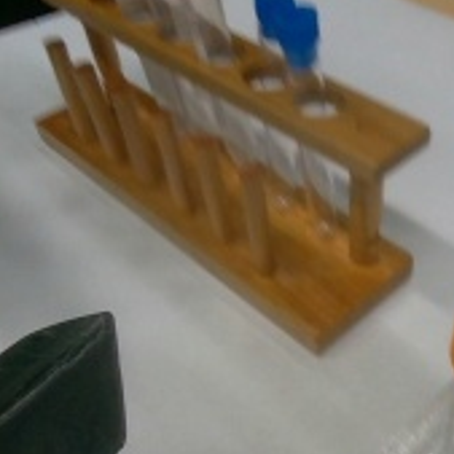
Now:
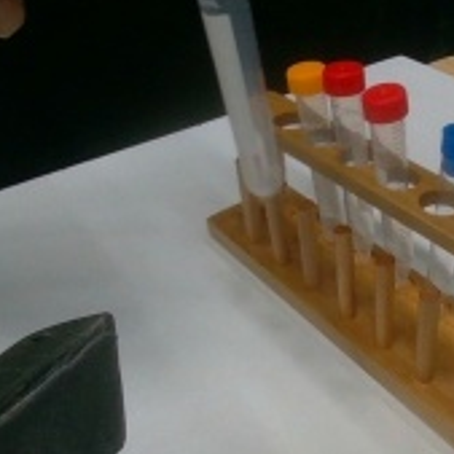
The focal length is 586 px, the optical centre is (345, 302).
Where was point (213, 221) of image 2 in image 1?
[43, 124]
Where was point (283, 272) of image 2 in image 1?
[119, 173]
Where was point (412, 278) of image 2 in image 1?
[258, 170]
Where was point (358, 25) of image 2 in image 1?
out of view
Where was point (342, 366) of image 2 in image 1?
[184, 269]
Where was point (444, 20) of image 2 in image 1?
out of view
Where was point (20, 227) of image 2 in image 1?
out of view
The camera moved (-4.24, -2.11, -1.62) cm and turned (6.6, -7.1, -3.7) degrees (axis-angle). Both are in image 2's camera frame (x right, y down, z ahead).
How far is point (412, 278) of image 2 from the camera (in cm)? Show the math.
In image 1: (258, 170)
Lens distortion: small
Corrected for the turn = (258, 170) rotated by (-6.6, 7.1, 3.7) degrees = (339, 238)
Shift in x = 339 - 412 = -73 px
Pixels from centre = 339 - 345 = -6 px
Depth = (focal length * move right - pixels from centre * move ahead) / shift = (586 * (-4.24) - (-6) * (-1.62)) / (-73) = (-2484.64 - 9.72) / (-73) = -2494.36 / (-73) = 34.2 cm
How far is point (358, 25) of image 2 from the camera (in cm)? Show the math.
In image 1: out of view, so can't triangulate
Depth ≈ 133.1 cm
